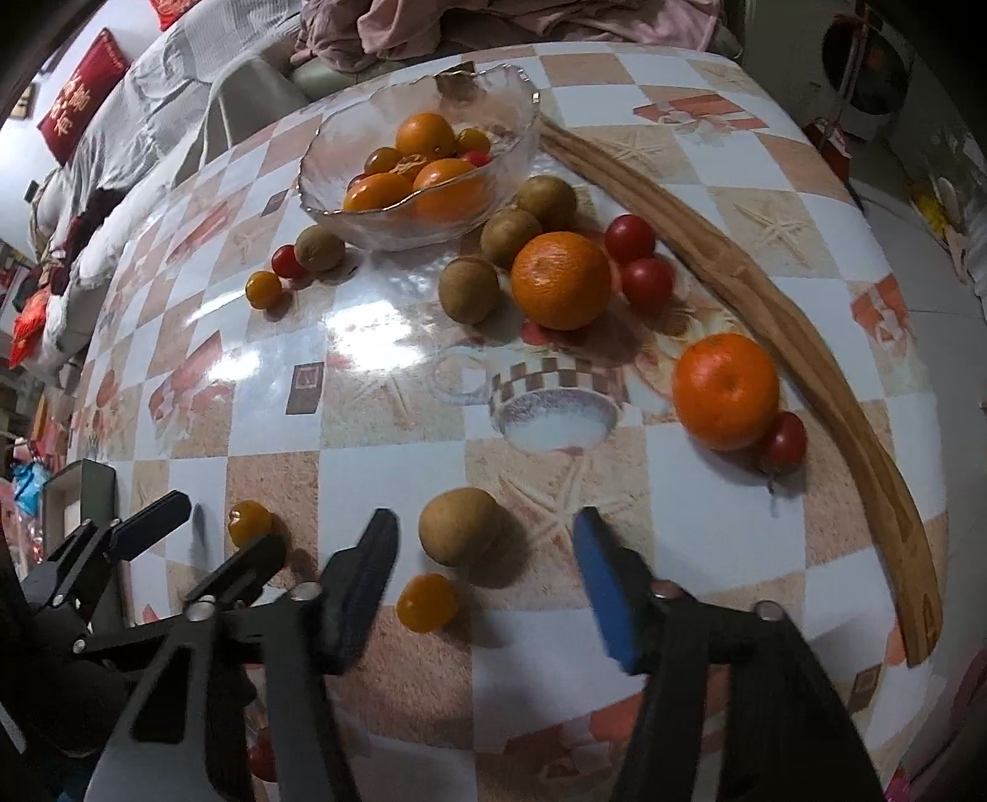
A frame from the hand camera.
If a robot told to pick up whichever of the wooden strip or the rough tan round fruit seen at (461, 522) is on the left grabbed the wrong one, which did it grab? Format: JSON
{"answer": "the wooden strip"}
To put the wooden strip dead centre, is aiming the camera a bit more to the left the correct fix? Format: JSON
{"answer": "no"}
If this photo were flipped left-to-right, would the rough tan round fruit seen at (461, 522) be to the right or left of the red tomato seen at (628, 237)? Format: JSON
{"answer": "right"}
